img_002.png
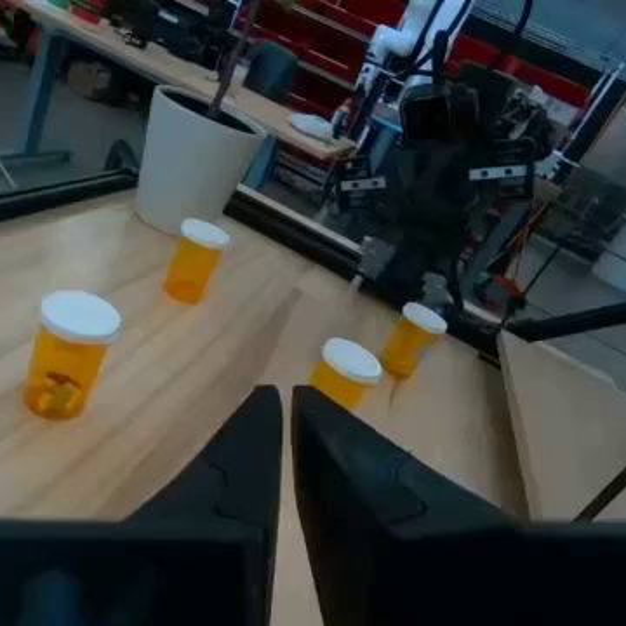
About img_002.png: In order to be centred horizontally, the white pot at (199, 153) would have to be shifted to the right.
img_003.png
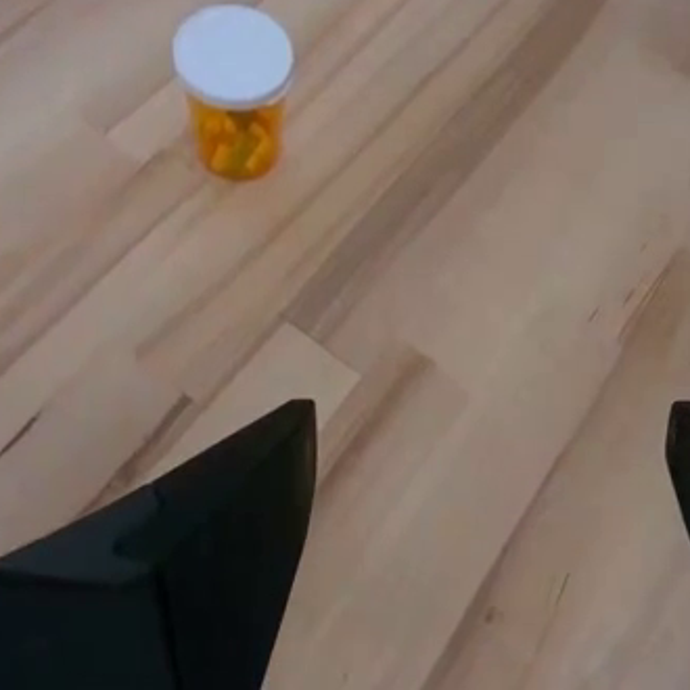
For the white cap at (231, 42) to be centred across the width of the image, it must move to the right.
